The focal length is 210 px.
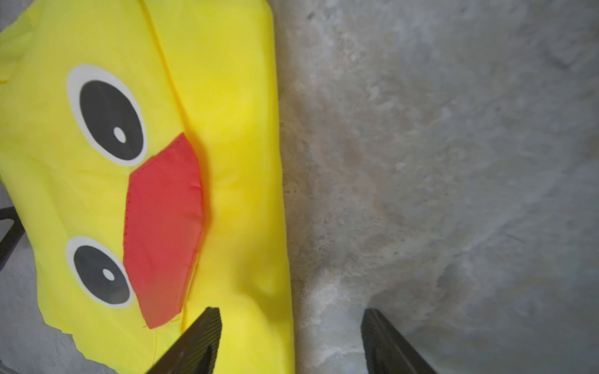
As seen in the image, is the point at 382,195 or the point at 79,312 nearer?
the point at 382,195

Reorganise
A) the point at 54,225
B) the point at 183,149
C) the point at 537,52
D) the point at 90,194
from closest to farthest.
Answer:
the point at 537,52, the point at 183,149, the point at 90,194, the point at 54,225

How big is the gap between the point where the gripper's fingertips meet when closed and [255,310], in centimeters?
2.7

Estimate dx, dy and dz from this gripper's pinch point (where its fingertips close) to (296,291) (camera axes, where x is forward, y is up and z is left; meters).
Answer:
(0.013, 0.004, -0.002)

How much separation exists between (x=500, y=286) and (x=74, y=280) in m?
0.28

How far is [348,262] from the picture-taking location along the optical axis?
0.309 ft

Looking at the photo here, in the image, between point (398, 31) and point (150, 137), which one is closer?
point (398, 31)

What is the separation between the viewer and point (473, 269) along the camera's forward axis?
77 mm

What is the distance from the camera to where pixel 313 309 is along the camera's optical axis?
107mm

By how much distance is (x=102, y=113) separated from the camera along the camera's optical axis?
117mm

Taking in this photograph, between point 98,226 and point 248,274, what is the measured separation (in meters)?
0.12

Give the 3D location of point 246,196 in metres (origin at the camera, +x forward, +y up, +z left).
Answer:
(0.099, -0.001, 0.021)

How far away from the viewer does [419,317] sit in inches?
3.48

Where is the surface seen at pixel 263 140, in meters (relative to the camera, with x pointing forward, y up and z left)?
(0.089, 0.021, 0.012)

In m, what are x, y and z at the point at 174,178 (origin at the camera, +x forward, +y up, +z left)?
(0.108, 0.008, 0.061)

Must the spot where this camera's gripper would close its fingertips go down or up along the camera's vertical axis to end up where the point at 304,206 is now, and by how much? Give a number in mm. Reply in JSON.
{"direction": "up", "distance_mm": 45}

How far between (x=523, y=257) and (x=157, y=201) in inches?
6.33

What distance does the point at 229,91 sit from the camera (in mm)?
88

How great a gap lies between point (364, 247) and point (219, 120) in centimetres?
8.2

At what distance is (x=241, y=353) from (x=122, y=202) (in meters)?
0.11

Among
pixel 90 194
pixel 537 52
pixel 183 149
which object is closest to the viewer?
pixel 537 52

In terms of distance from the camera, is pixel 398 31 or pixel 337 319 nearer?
pixel 398 31

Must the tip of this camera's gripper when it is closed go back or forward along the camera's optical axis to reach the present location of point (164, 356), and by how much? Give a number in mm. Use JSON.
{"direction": "back", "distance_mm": 30}

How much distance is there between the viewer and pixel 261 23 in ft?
0.25

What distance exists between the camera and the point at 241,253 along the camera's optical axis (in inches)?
4.22

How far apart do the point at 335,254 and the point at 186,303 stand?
9.8 cm

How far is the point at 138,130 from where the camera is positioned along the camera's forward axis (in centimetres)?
10.9
